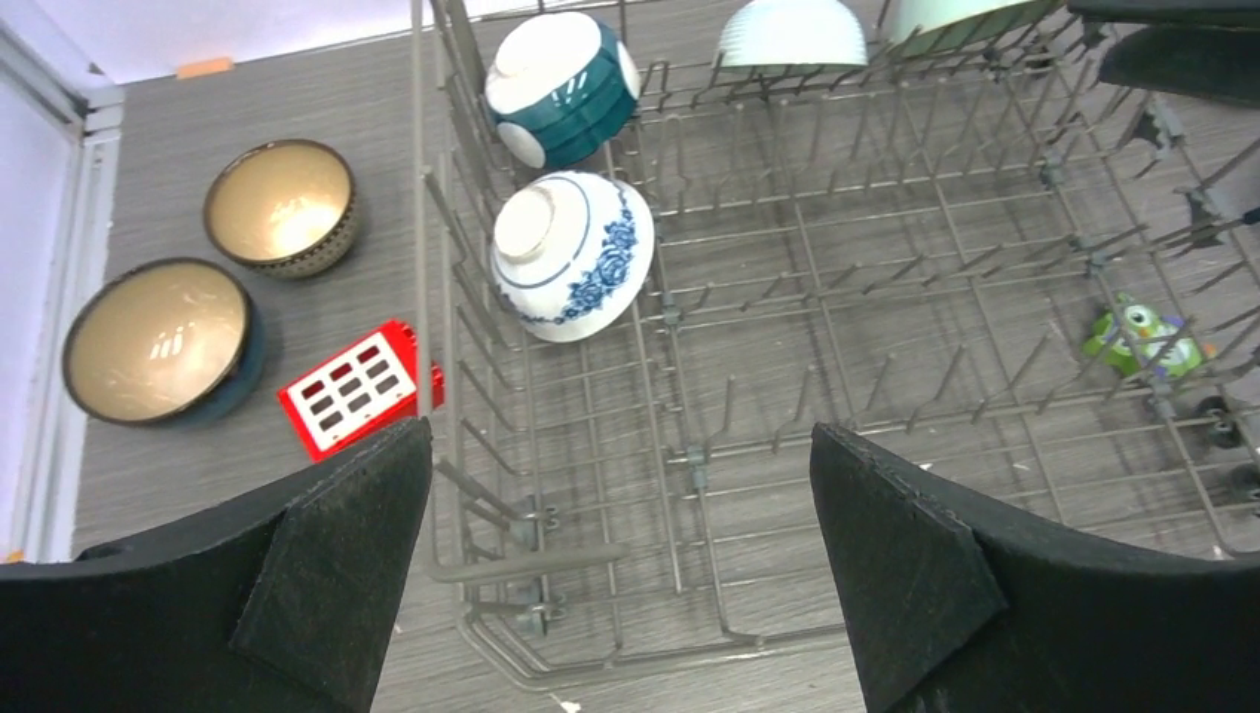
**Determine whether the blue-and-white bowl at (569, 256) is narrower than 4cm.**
No

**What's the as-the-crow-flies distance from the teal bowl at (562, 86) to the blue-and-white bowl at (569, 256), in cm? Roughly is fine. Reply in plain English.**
roughly 13cm

